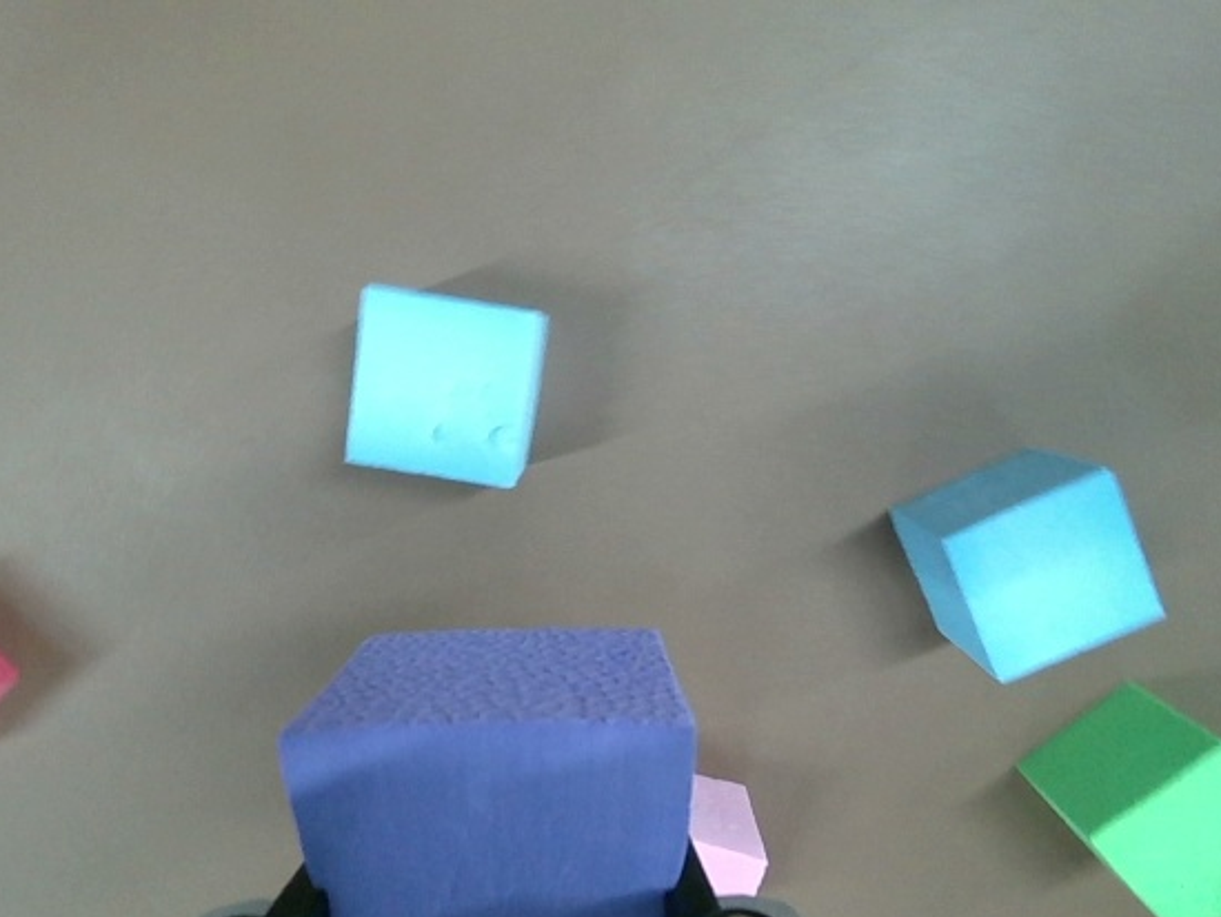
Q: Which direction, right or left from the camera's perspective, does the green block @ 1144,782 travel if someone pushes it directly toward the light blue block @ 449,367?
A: Left
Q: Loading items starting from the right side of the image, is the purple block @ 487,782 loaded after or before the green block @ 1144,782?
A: After
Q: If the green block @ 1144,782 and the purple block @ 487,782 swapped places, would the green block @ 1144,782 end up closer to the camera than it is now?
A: Yes
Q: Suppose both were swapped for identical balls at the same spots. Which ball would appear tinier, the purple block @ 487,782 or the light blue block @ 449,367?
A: The light blue block
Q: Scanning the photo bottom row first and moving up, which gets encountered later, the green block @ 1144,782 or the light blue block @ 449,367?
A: The light blue block
